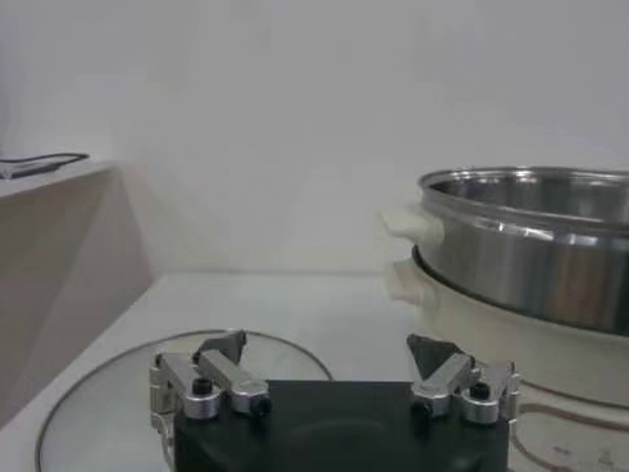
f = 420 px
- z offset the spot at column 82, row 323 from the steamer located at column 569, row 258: 55.4 centimetres
